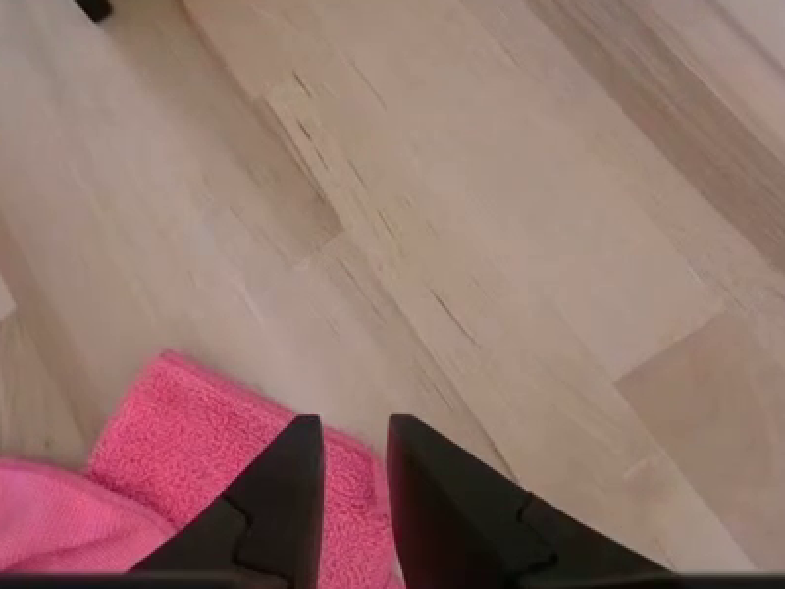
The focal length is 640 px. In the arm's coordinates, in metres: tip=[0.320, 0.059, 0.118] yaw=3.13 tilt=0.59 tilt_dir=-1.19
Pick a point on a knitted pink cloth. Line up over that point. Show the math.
Knitted pink cloth: pixel (0, 515)
Spot straight below the gripper: (419, 443)
Error right in the picture ≈ -0.163 m
Error up in the picture ≈ -0.028 m
Picture right, in the arm's axes = (cos(yaw), sin(yaw)) = (cos(3.13), sin(3.13)) = (-1.000, 0.012)
Picture up, in the arm's axes = (-sin(yaw), cos(yaw)) = (-0.012, -1.000)
Move = error right × picture right + error up × picture up = -0.163 × (-1.000, 0.012) + (-0.028) × (-0.012, -1.000) = (0.163, 0.026) m
Target = tip + move = (0.320, 0.059) + (0.163, 0.026) = (0.483, 0.085) m
Length of the move = √(0.163² + 0.026²) = 0.165 m
Lined up to begin with (within 0.02 m)? 0.165 ≥ 0.02, so no
